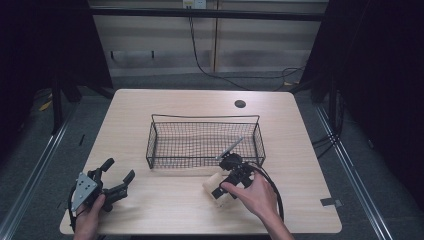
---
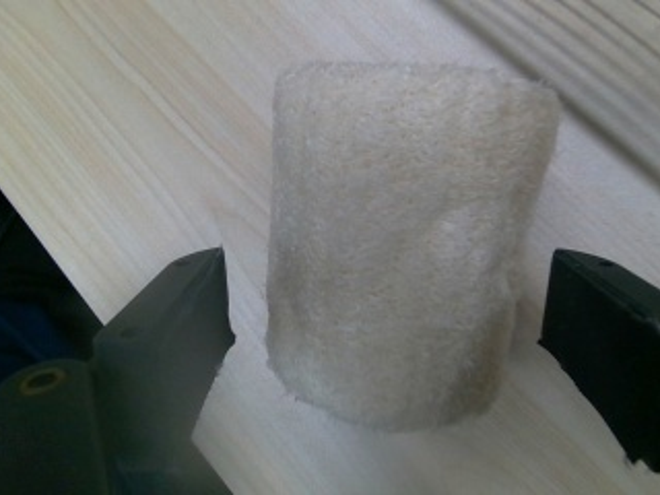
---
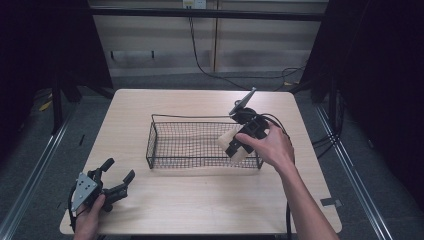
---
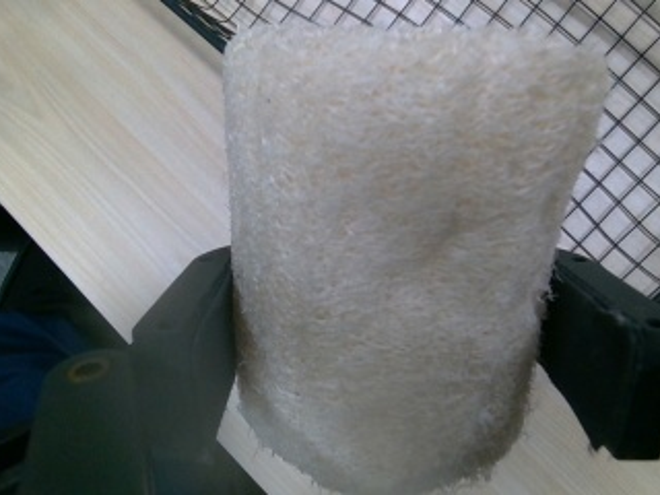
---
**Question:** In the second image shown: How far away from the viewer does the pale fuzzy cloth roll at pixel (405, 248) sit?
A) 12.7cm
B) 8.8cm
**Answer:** B

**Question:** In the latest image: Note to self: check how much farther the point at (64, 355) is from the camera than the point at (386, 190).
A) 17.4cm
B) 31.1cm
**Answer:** B

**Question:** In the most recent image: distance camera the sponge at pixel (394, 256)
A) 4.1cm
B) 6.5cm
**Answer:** B

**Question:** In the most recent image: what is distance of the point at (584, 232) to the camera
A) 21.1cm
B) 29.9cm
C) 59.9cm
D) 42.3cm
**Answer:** A

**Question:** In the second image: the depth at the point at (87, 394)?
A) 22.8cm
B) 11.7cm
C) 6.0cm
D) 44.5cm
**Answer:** C

